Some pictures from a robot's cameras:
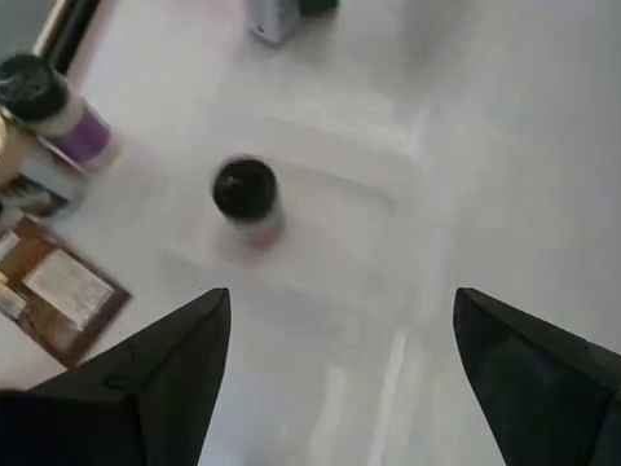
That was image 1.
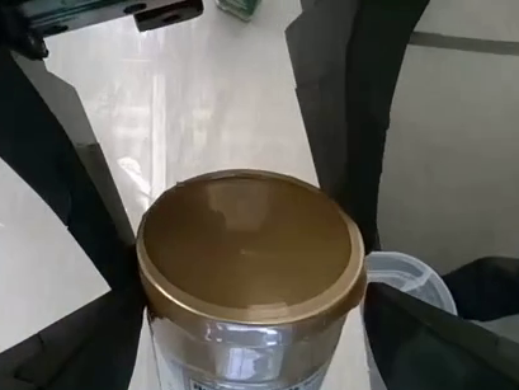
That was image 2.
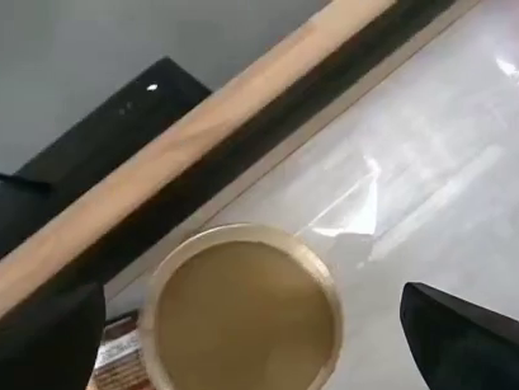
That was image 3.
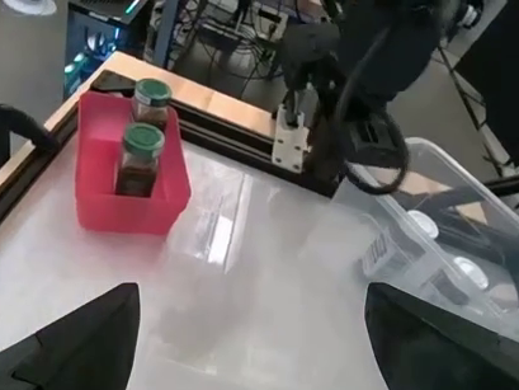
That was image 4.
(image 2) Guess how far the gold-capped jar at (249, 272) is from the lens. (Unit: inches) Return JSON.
{"result_in": 4}
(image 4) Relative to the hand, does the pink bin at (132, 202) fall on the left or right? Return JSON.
{"result": "left"}
